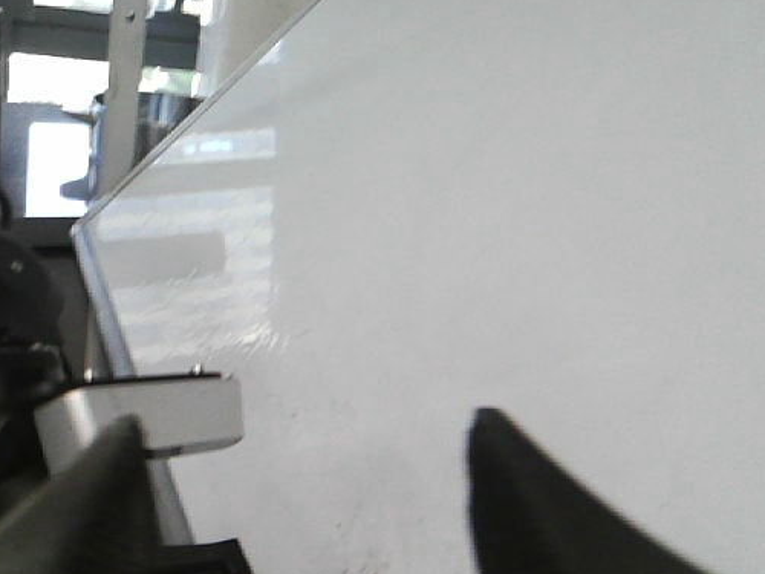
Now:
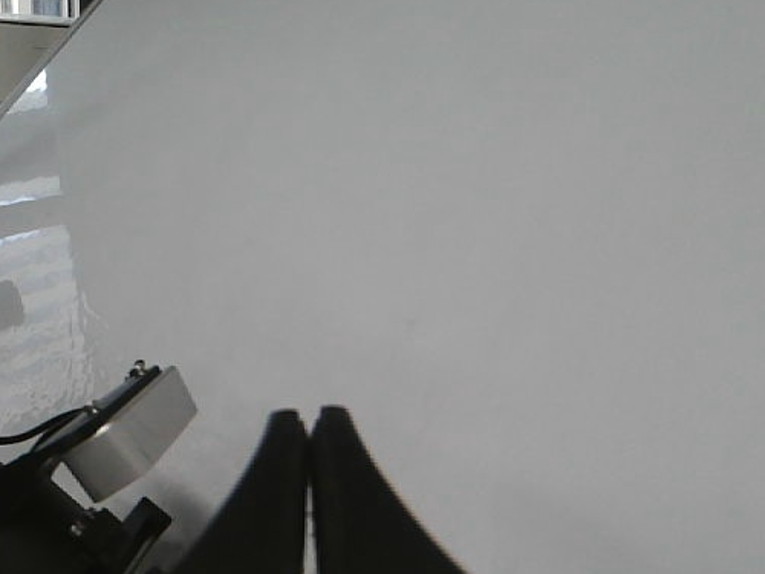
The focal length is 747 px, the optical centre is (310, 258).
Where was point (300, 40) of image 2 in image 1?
[569, 39]
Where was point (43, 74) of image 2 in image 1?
[285, 38]
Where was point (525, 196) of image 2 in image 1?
out of view
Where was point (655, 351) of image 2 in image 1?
out of view
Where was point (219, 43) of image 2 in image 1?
[474, 30]
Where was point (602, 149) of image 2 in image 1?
out of view
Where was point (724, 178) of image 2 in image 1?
out of view
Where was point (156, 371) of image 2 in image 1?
moved
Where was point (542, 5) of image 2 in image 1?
out of view
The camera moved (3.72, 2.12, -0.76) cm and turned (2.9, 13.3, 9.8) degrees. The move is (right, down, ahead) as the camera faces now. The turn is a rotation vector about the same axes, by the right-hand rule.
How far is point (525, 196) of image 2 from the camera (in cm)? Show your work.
In image 1: out of view, so can't triangulate
Depth by eye ≈ 36.6 cm
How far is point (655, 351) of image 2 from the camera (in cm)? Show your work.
In image 1: out of view, so can't triangulate
Depth by eye ≈ 28.9 cm
